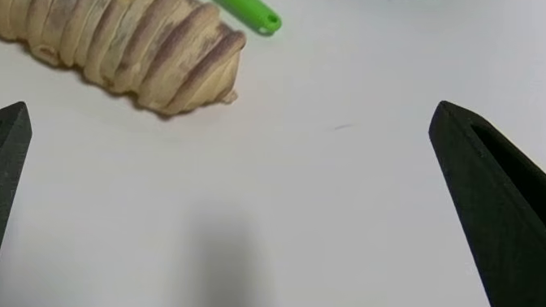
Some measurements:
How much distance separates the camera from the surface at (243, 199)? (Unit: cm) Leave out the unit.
24.9
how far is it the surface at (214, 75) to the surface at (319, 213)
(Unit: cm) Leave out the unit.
8.2
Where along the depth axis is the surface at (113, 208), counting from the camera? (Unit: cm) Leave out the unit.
22.3
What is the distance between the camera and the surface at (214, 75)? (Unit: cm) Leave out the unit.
24.7
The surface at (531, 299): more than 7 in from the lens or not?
No.
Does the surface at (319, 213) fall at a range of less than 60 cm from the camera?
Yes.
